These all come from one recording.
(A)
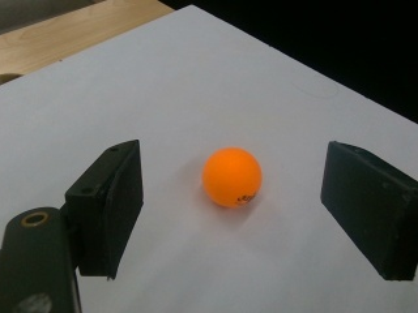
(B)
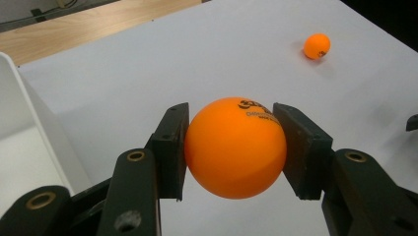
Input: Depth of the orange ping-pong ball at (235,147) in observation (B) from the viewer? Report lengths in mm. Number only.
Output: 78
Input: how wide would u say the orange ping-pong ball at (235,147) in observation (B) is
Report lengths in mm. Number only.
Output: 41
